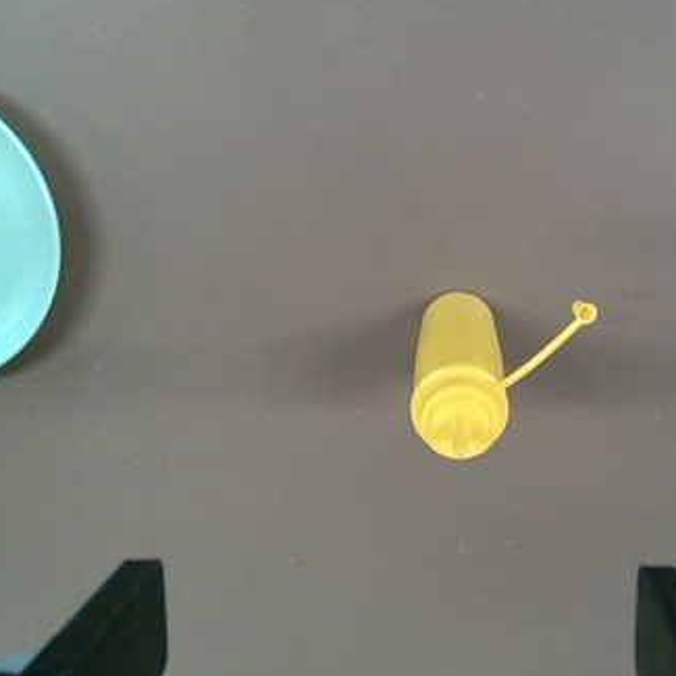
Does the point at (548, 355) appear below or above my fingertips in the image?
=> In the image, the point at (548, 355) is above the fingertips.
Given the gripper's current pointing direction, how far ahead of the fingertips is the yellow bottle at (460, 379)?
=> The yellow bottle at (460, 379) lies ahead of the gripper tips, along the gripper axis, by 0.220 meters.
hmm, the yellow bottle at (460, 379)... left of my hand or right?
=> With the gripper as reference, the yellow bottle at (460, 379) sits to the right.
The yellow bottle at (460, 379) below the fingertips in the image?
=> No.
